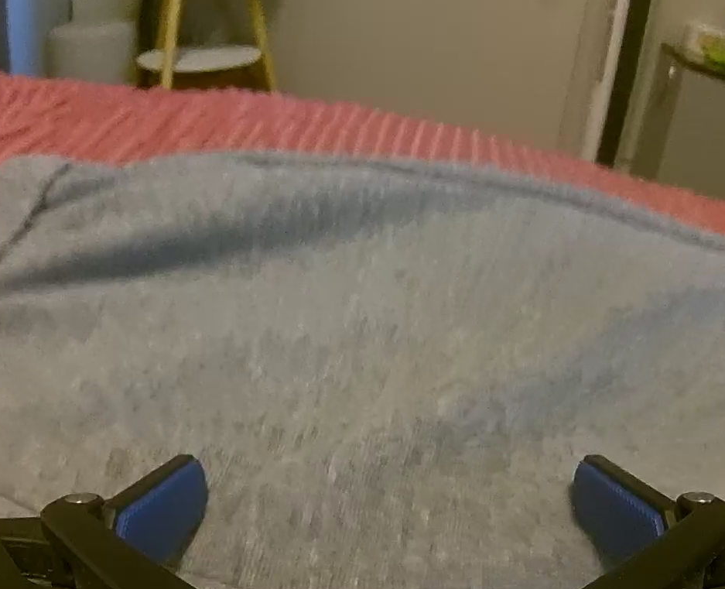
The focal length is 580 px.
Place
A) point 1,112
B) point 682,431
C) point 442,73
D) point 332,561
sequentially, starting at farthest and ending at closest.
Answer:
point 442,73 > point 1,112 > point 682,431 > point 332,561

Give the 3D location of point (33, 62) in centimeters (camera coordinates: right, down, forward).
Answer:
(-155.5, -110.4, 222.9)

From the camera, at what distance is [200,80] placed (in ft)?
5.92

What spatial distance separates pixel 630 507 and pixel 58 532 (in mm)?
106

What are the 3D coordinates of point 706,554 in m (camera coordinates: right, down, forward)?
(0.052, 0.040, 0.070)

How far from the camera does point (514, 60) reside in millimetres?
1689

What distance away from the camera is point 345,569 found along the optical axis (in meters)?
0.14

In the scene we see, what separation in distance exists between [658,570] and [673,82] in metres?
1.52

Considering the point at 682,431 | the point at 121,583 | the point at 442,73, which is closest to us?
the point at 121,583

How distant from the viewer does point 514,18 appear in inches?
64.22

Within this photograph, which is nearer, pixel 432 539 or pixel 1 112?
pixel 432 539

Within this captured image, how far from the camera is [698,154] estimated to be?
1239mm

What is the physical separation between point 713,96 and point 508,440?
1.39m

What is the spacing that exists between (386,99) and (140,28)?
996mm

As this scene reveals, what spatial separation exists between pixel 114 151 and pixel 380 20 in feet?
5.32

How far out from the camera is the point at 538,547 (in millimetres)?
136

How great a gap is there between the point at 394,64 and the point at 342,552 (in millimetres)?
1925

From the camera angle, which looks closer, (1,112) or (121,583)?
(121,583)

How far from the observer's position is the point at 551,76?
5.442ft

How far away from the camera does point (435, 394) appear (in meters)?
0.19

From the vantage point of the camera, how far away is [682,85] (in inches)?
46.80

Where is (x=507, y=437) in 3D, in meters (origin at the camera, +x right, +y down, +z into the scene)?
(0.044, 0.044, 0.168)
